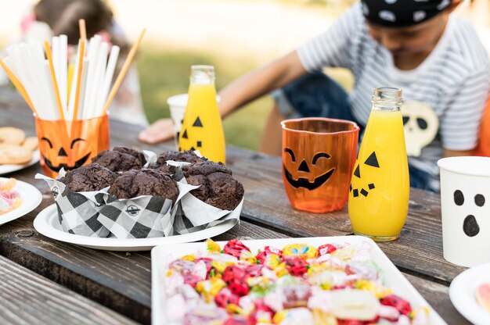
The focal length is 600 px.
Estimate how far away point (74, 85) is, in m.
1.273
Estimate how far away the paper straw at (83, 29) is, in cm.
134.9
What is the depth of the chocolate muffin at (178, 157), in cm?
106.9
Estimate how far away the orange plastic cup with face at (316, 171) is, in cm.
112.0
